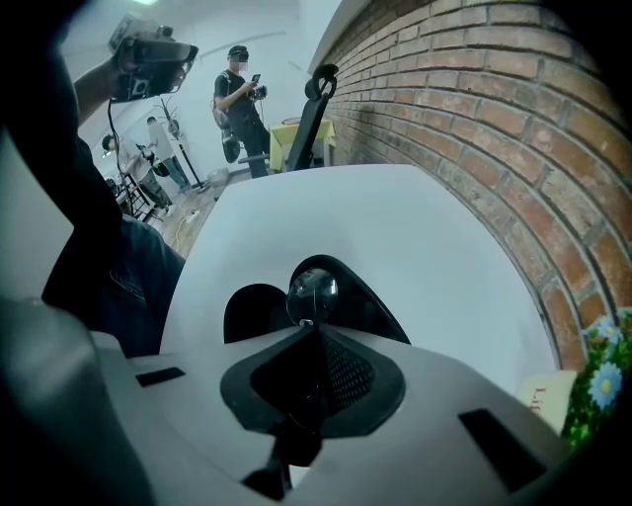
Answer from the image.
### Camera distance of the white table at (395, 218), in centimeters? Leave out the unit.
24.7

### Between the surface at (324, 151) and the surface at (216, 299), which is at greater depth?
surface at (324, 151)

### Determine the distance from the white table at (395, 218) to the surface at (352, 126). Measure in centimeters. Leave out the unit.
101.3

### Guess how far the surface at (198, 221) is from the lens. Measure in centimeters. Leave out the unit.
154.5

